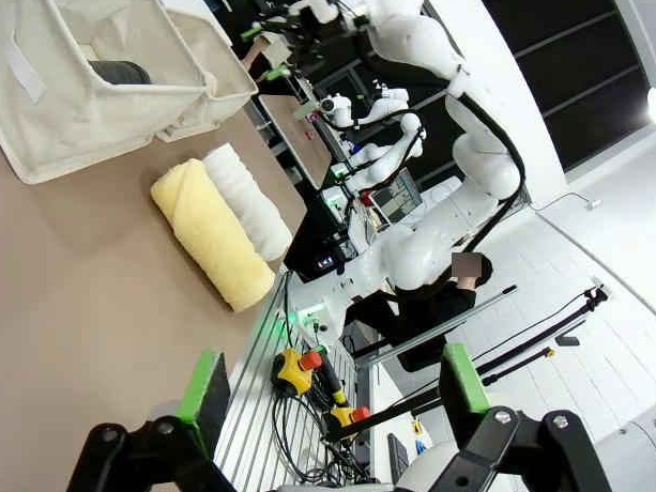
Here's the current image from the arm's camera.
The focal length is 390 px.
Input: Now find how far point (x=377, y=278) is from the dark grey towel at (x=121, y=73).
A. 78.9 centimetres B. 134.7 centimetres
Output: A. 78.9 centimetres
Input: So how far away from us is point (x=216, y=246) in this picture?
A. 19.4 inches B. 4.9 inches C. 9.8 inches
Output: A. 19.4 inches
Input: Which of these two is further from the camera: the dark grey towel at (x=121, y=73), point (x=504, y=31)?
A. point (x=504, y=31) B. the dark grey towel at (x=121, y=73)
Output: A. point (x=504, y=31)
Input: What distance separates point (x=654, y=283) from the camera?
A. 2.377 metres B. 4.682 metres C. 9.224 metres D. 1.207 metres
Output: A. 2.377 metres
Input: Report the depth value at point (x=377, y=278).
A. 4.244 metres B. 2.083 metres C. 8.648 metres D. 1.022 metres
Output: D. 1.022 metres
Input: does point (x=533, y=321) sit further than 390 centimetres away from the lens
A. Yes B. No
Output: B. No
